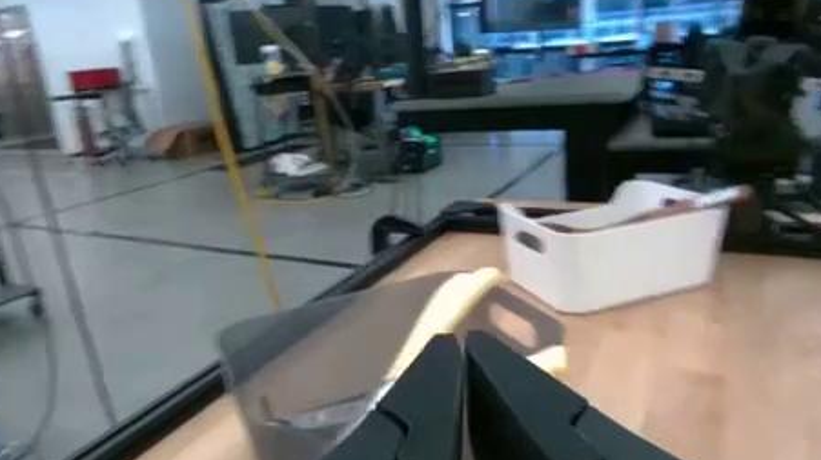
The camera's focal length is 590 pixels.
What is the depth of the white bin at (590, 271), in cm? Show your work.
Physical size ≈ 20.8 cm
Opposite edges: (509, 265), (724, 225)
Apparent size = sqrt((724 - 509)^2 + (265 - 225)^2) = 219 px
Distance = focal length * physical size / apparent size = 590 * 20.8 / 219 = 56.0 cm
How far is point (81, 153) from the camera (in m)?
5.696
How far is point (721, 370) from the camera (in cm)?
43.9
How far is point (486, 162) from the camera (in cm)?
513.6
